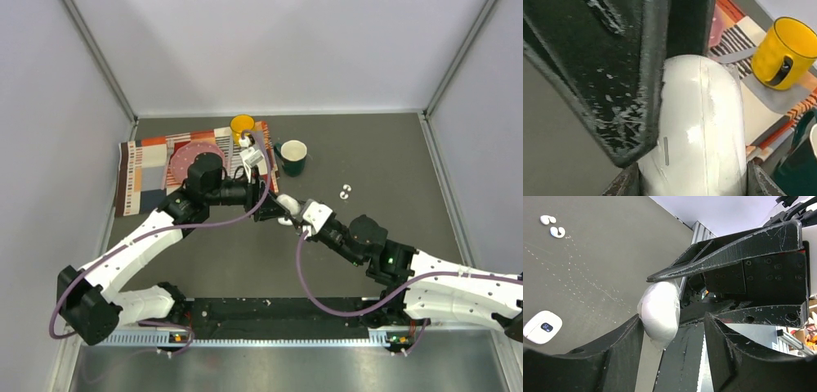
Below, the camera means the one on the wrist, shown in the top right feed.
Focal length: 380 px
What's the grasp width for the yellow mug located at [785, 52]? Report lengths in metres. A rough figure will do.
0.12 metres

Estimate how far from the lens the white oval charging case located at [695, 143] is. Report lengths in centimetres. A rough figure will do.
13 centimetres

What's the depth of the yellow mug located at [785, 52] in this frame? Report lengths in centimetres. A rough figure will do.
55 centimetres

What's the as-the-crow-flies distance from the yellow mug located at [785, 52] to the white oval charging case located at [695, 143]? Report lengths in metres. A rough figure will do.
0.46 metres

